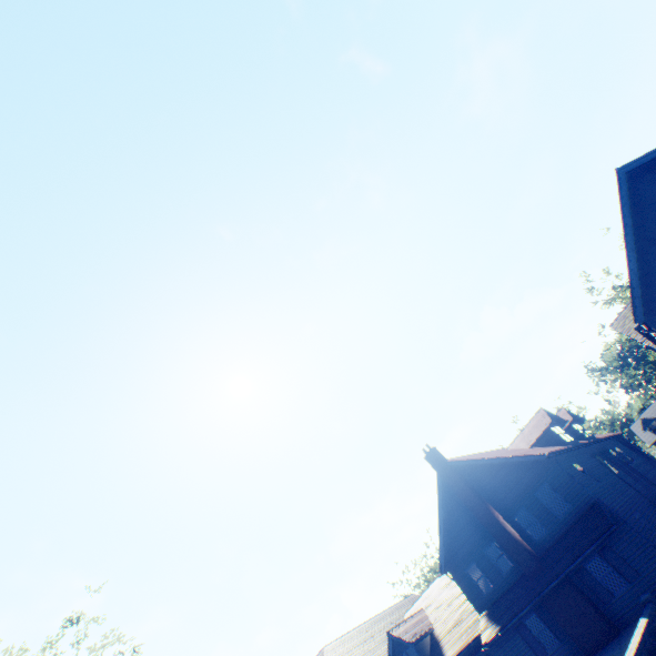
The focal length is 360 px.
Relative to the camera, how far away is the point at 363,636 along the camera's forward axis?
37.1 m

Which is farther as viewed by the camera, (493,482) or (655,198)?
(493,482)

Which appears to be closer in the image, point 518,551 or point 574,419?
point 518,551

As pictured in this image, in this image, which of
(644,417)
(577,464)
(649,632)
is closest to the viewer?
(649,632)

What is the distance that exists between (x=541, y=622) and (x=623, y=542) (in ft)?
21.8

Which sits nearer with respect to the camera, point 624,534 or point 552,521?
point 624,534

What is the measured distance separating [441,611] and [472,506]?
10306mm

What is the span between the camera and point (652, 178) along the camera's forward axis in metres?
14.9

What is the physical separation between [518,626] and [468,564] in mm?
3639

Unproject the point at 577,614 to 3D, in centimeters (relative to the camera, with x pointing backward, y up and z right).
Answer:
(-1667, -1418, 1233)

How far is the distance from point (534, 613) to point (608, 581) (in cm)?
443

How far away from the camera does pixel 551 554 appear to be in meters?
18.1

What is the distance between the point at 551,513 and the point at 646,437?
207 ft

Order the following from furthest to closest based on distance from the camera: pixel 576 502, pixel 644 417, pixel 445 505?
pixel 644 417 > pixel 445 505 > pixel 576 502

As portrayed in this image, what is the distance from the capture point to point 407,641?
23.4 meters

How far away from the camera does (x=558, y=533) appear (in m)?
18.3

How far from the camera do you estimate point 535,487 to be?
1942 cm

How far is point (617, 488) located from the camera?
785 inches

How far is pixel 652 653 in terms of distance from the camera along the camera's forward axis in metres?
9.71

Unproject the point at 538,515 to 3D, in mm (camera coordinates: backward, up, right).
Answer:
(-19077, -10516, 11768)

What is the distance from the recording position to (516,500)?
2005 centimetres

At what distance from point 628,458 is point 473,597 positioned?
56.2ft

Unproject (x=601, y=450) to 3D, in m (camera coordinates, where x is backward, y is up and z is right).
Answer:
(-25.23, -9.08, 20.13)
